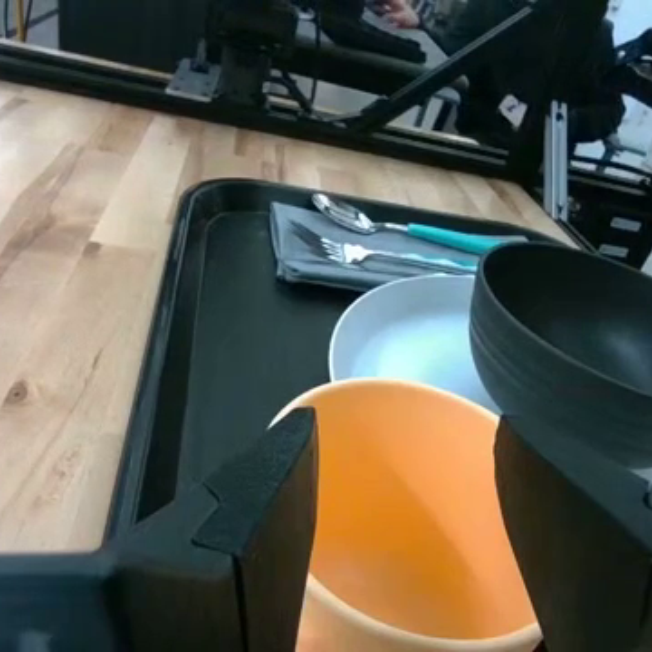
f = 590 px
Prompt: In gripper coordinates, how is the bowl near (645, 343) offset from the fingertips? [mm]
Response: 164 to the right, 71 down, 232 forward

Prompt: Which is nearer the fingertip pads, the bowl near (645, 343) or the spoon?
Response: bowl

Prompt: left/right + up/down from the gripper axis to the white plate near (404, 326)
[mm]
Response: 21 to the right, 71 down

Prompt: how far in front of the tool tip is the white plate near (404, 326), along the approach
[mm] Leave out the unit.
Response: 260

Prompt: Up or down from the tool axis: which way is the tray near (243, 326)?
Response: down

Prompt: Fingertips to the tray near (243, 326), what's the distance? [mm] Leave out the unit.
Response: 269

